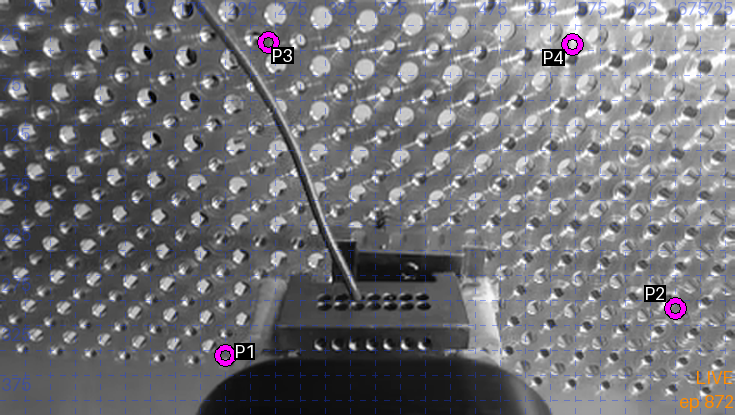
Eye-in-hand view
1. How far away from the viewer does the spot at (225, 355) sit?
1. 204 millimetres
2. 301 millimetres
2.
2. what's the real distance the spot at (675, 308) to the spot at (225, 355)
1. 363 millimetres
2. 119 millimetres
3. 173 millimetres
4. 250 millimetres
4.
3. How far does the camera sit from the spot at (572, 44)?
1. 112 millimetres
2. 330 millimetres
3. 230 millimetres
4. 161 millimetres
3.
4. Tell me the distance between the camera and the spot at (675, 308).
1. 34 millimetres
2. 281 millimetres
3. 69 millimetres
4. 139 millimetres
2.
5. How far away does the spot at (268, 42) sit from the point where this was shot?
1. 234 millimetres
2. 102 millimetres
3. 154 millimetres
1.
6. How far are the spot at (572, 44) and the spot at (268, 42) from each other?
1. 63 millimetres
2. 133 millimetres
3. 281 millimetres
2.
